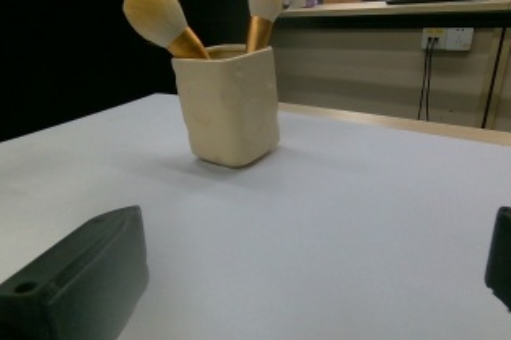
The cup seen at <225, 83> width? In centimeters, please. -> 9.8 cm
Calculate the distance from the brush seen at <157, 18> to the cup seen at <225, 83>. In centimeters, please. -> 8.3 cm
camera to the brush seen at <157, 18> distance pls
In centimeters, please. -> 31.1 cm
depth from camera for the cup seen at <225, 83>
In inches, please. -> 12.4 in
